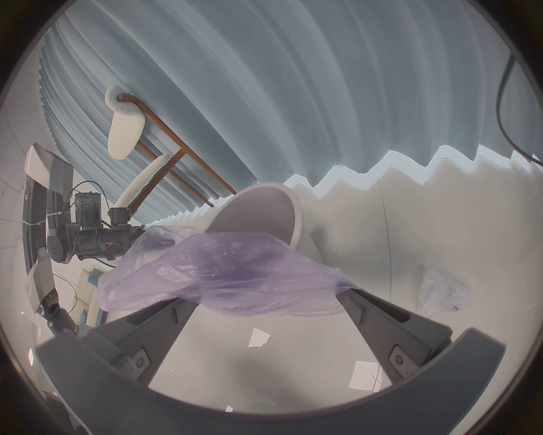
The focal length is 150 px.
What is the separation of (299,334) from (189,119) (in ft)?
2.508

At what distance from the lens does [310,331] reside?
27.1 centimetres

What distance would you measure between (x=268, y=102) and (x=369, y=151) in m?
0.305

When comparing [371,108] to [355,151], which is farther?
[355,151]

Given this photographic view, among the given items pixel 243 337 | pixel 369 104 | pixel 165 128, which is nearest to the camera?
pixel 369 104

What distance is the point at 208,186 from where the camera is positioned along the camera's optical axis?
0.827m

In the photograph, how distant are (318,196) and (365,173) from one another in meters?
0.173

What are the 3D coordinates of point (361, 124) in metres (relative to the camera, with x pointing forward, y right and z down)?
(0.294, 0.227, -0.232)

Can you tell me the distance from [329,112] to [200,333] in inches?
32.67

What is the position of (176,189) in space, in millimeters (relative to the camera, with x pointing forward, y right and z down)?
(864, -628, -184)

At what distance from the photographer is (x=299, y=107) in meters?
0.333

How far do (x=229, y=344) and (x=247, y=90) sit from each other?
778 mm

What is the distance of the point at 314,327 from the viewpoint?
0.896 feet

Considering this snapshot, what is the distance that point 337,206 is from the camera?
1.423ft

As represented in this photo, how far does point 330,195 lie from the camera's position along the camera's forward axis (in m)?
0.471

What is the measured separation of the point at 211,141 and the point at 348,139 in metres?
0.503

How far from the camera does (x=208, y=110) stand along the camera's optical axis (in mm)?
377

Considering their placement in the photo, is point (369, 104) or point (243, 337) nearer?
point (369, 104)

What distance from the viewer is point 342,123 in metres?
0.339

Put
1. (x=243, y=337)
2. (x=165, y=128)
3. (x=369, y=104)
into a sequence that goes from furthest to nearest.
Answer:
(x=165, y=128) → (x=243, y=337) → (x=369, y=104)

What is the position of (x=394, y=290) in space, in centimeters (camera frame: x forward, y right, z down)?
(22.7, 25.5, 15.0)

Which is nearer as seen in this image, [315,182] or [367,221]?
[367,221]
